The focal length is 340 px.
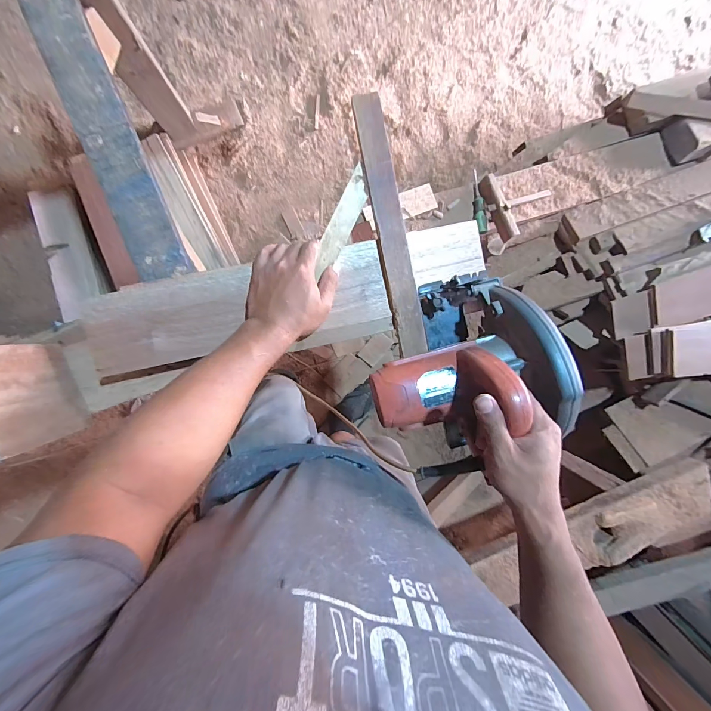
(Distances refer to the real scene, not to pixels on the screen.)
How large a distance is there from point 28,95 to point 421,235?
57.61 inches

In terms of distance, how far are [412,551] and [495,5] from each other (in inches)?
71.95

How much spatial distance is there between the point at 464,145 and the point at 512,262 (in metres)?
0.497

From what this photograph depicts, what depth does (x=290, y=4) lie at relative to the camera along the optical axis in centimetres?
116.7

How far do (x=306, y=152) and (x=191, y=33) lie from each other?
51.6 cm

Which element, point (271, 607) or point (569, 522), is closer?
point (271, 607)

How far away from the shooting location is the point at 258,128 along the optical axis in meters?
1.221

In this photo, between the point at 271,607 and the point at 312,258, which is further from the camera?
the point at 312,258

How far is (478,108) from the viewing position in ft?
4.251

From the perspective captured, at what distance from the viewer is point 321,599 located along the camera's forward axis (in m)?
0.190

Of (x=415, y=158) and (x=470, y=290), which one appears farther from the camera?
(x=415, y=158)

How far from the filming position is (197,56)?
1158 mm

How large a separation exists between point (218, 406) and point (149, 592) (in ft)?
0.576

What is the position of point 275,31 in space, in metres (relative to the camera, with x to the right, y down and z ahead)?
(-0.279, -1.123, 1.177)

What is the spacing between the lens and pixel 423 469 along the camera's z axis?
43.8cm

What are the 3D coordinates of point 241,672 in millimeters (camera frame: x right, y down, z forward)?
(-49, 135, 144)

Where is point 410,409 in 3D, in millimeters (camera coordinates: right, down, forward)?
(67, 66, 412)

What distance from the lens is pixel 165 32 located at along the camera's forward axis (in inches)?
44.47

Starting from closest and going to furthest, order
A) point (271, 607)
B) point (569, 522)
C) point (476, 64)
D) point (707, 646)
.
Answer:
point (271, 607)
point (569, 522)
point (707, 646)
point (476, 64)

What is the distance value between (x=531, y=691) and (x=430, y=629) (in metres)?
0.061

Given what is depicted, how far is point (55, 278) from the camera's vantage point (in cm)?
108.8

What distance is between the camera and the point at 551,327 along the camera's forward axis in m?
0.387

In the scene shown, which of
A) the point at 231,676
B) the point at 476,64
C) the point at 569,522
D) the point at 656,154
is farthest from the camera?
the point at 476,64
